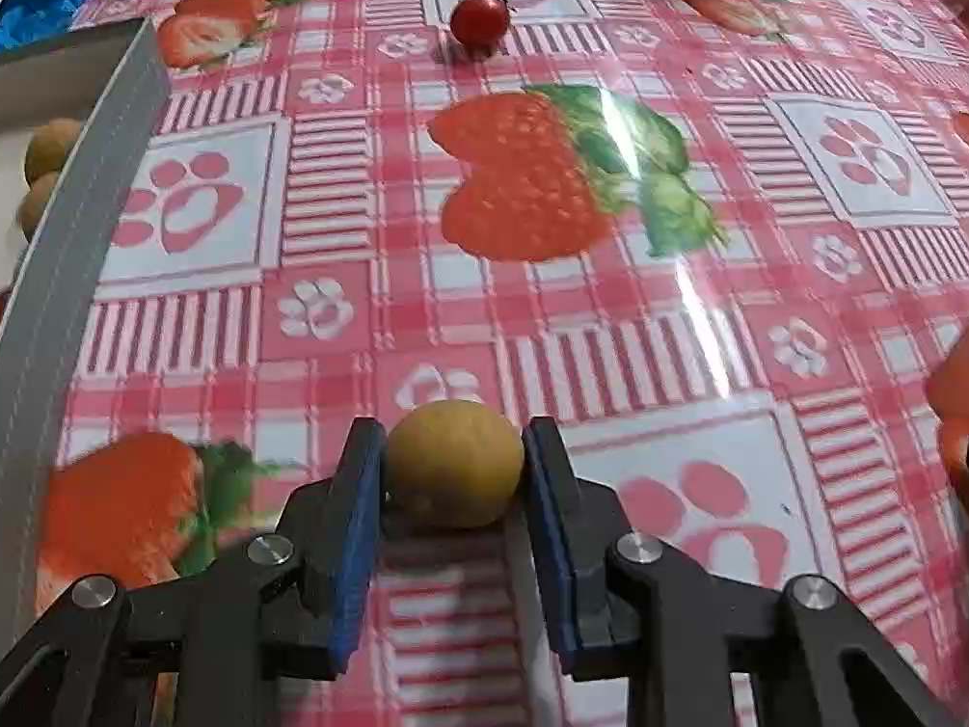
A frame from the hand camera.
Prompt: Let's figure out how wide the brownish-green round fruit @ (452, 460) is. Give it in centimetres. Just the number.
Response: 2.5

